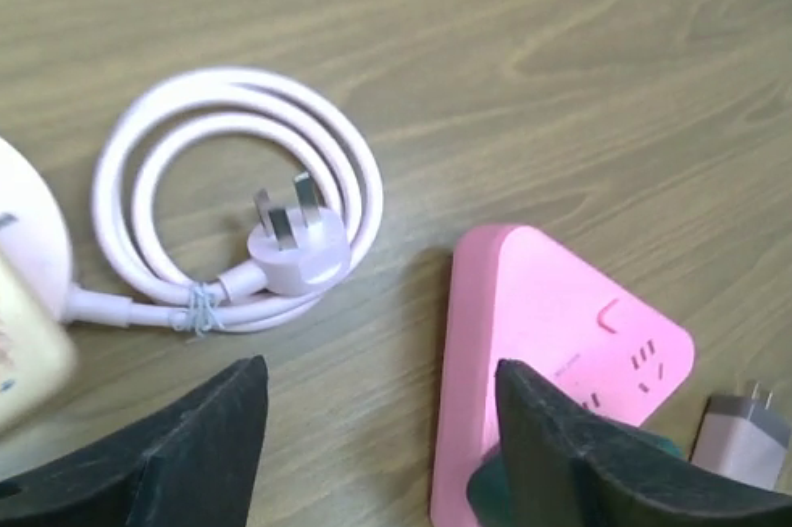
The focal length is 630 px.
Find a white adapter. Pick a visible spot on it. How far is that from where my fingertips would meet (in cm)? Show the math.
Where the fingertips would meet: pixel (381, 371), depth ≈ 14.9 cm
White adapter: pixel (744, 439), depth ≈ 32.2 cm
Forward = object depth - fingertip depth = 32.2 - 14.9 = 17.3 cm
Right of the fingertips ≈ 18.0 cm
Down from the fingertips ≈ 5.4 cm
Total distance = sqrt(forward^2 + right^2 + down^2) = sqrt(17.3^2 + 18.0^2 + 5.4^2) = 25.5 cm
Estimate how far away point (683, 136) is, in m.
0.364
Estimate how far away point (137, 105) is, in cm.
22.9
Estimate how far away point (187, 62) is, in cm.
24.8
